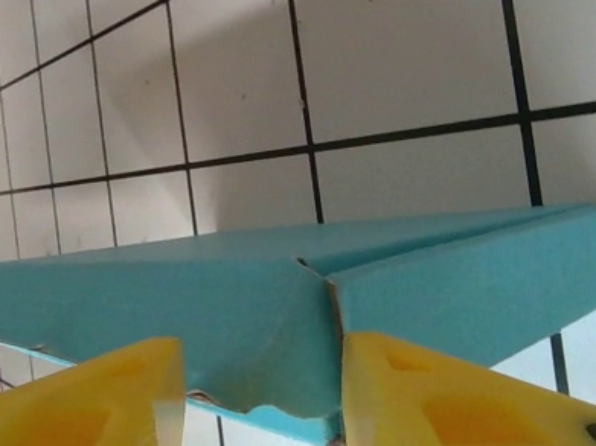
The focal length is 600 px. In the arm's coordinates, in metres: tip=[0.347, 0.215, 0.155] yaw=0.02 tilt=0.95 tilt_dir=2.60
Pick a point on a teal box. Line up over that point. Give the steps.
Teal box: at (259, 305)
Spot straight below the gripper: (385, 323)
Offset right in the picture ≈ -0.013 m
Offset up in the picture ≈ 0.005 m
Picture right, in the arm's axes = (cos(yaw), sin(yaw)) = (cos(0.02), sin(0.02)) = (1.000, 0.020)
Picture up, in the arm's axes = (-sin(yaw), cos(yaw)) = (-0.020, 1.000)
Move = offset right × picture right + offset up × picture up = -0.013 × (1.000, 0.020) + 0.005 × (-0.020, 1.000) = (-0.013, 0.005) m
Target = tip + move = (0.347, 0.215) + (-0.013, 0.005) = (0.334, 0.220) m
Length of the move = √((-0.013)² + 0.005²) = 0.014 m
Already lined up (within 0.02 m)? 0.014 < 0.02, so yes
